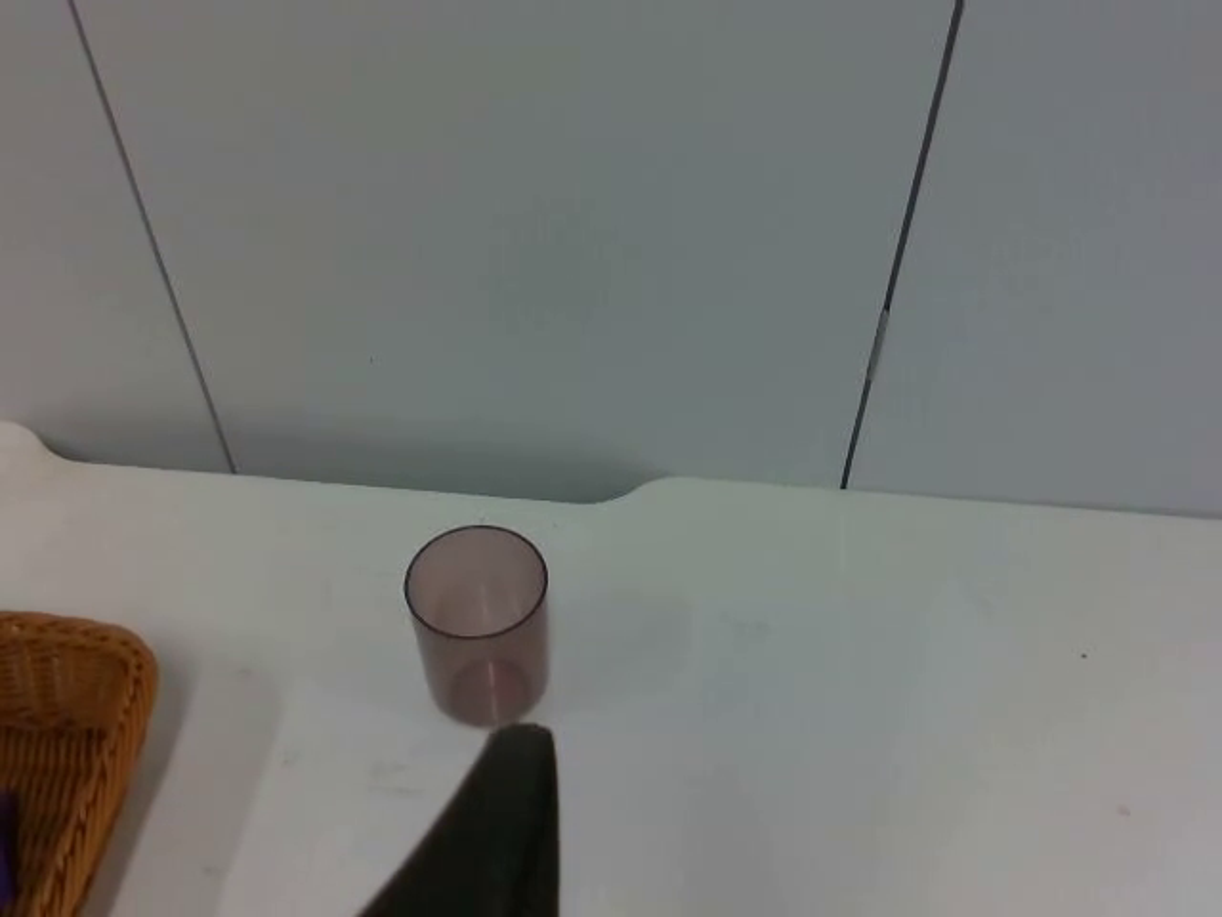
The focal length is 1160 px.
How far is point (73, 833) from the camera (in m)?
0.512
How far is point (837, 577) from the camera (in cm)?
70.0
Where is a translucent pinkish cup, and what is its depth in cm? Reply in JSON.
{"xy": [478, 581], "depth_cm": 60.6}
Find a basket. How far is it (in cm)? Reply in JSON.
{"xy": [79, 679], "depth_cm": 59.0}
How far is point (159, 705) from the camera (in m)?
0.635
